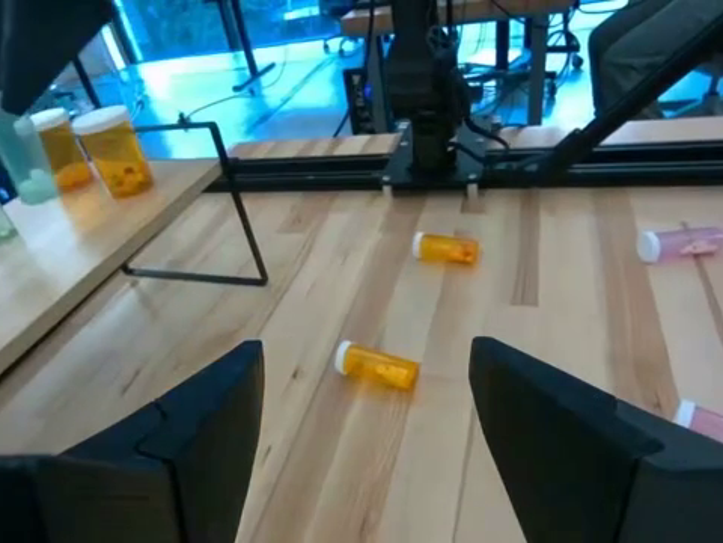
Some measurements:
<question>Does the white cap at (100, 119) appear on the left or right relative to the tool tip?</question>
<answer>Left.</answer>
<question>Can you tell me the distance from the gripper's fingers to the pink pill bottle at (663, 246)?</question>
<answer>Roughly 17.6in.</answer>
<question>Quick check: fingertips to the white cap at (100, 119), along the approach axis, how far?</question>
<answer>Roughly 12.3in.</answer>
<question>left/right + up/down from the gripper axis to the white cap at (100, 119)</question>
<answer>7.4in left, 1.6in up.</answer>
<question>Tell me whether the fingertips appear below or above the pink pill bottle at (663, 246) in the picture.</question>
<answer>Below.</answer>
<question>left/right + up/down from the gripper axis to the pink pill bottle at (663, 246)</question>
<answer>11.7in right, 2.7in down.</answer>
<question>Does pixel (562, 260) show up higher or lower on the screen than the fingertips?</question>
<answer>Higher.</answer>
